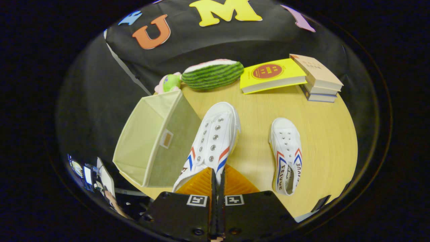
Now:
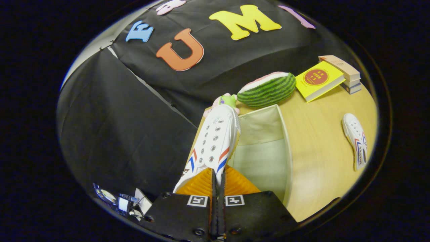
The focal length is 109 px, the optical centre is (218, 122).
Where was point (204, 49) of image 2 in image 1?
[170, 32]
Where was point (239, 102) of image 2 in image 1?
[183, 82]
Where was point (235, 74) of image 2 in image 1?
[191, 56]
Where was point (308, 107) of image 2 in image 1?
[242, 98]
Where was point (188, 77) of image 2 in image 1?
[152, 54]
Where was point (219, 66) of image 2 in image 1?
[179, 48]
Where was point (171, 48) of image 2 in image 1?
[145, 30]
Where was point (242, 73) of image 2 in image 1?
[197, 56]
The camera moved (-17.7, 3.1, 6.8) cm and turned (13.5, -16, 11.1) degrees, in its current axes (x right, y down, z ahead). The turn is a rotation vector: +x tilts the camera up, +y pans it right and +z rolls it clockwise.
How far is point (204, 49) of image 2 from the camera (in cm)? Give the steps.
Same point in image 1: (170, 32)
Lens distortion: too large to triangulate
Estimated depth ≈ 48.9 cm
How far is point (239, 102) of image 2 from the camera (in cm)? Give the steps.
Same point in image 1: (183, 82)
Lens distortion: too large to triangulate
Estimated depth ≈ 61.6 cm
